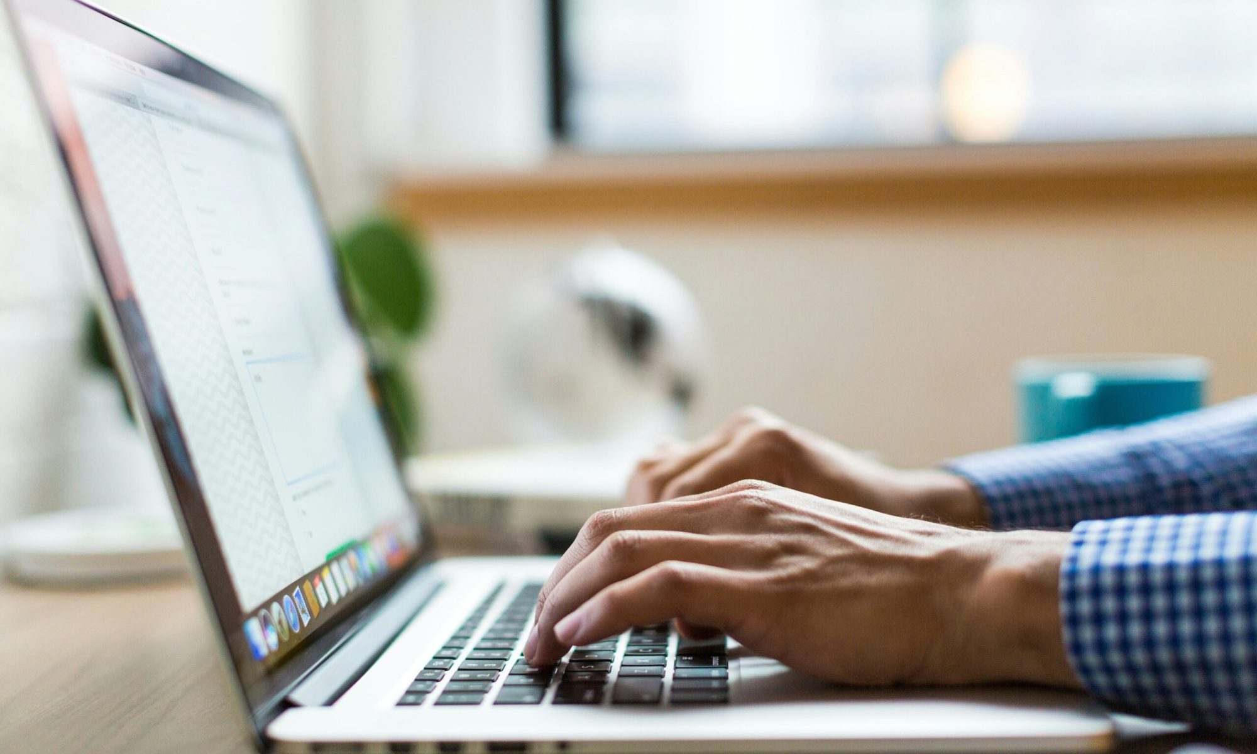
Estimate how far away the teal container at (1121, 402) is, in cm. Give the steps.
Endpoints: (1016, 400), (1205, 393)
Actual span ≈ 15.6 cm
Span in pixels = √((1205 - 1016)² + (400 - 393)²) = 189 px
Focal length ≈ 1020 px
Distance = focal length × actual span / span in pixels = 1020 × 15.6 / 189 = 84.2 cm
